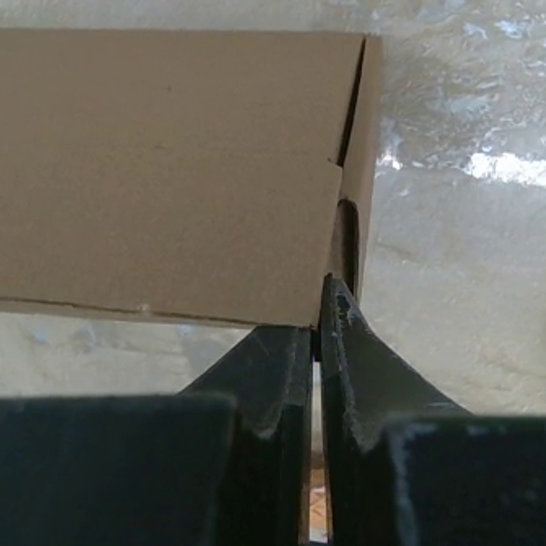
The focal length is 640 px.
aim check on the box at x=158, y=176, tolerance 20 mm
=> No
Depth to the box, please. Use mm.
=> 153 mm
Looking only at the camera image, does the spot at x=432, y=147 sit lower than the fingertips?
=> No
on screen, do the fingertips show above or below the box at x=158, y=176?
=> Below
